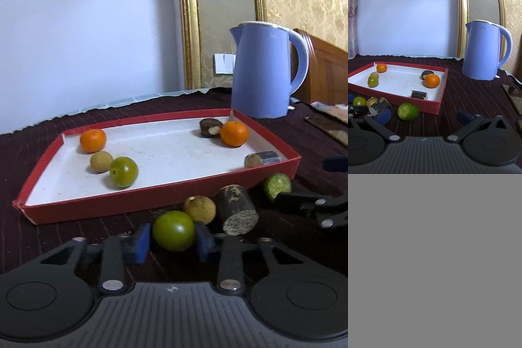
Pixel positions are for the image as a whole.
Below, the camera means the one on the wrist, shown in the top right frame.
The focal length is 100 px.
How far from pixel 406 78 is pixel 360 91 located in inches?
6.05

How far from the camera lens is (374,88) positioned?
9.88 inches

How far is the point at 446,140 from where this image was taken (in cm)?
5.8

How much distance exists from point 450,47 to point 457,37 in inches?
5.63

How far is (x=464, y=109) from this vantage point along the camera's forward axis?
20.9 centimetres

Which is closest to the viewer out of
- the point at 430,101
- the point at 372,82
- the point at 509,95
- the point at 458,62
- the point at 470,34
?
the point at 430,101

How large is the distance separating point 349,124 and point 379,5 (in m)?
1.218

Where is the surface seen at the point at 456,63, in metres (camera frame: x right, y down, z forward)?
(0.120, -0.127, 0.523)

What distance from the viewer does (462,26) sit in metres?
0.637

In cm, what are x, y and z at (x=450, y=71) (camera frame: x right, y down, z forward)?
(6.1, -6.1, 39.5)

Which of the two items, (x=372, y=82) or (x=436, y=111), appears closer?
(x=436, y=111)

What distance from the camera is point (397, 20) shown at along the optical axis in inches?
30.22

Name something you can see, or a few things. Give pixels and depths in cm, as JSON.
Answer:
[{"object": "brown cylinder", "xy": [380, 106], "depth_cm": 15.8}, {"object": "kettle", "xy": [482, 51], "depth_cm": 31.5}]

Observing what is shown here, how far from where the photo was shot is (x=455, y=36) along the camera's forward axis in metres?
0.782

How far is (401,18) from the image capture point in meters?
0.753

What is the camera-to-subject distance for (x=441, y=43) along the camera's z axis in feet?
2.735

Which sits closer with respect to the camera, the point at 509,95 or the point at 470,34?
the point at 509,95

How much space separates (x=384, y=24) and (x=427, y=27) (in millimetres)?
465
